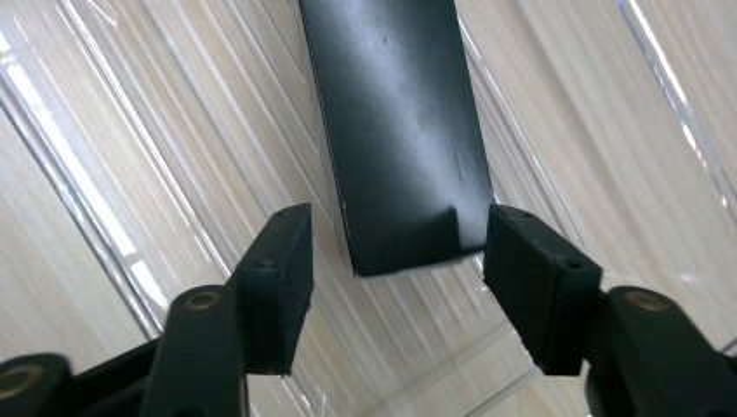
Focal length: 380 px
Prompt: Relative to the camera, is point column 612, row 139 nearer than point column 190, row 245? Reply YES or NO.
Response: NO

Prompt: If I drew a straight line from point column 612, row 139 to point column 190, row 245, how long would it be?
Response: 8.2 inches

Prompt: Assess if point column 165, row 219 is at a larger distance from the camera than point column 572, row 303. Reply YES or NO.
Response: YES

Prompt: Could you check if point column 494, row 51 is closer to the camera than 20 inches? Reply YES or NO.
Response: YES

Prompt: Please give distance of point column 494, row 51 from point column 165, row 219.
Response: 6.6 inches

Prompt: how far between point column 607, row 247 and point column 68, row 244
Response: 9.6 inches

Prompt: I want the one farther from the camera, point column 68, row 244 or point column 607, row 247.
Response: point column 607, row 247

